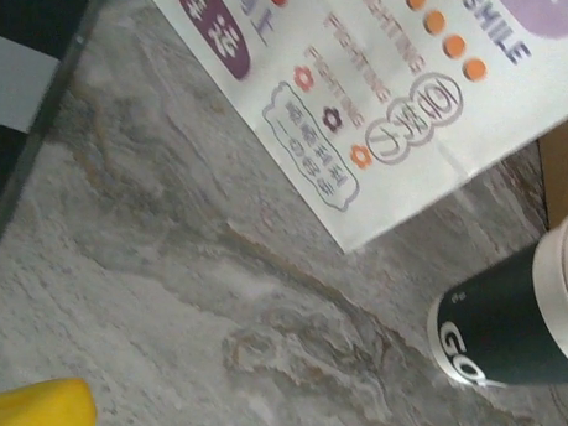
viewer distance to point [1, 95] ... 20.4 centimeters
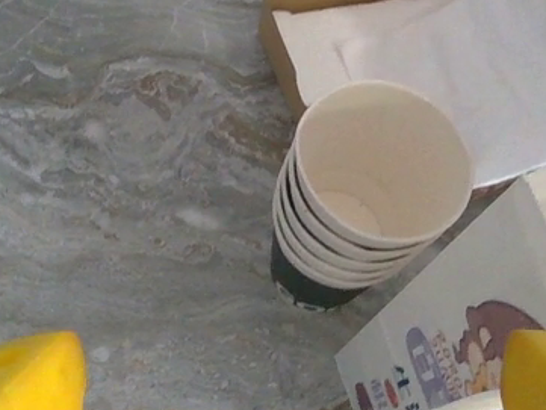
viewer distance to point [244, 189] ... 46.4 centimeters
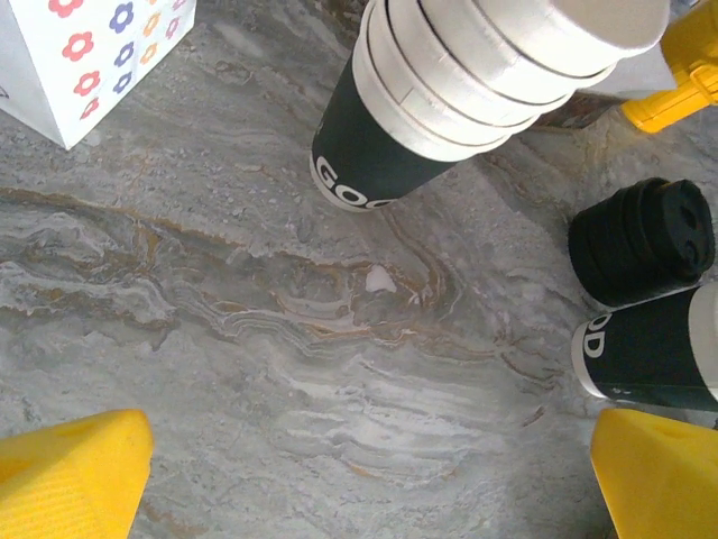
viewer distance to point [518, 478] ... 29.0 centimeters
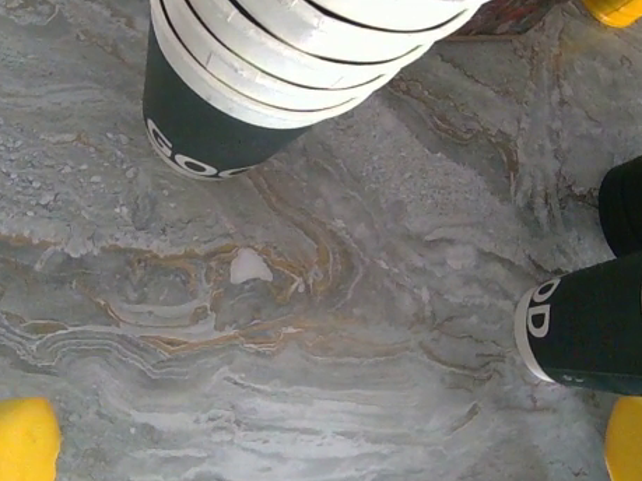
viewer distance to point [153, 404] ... 24.2 centimeters
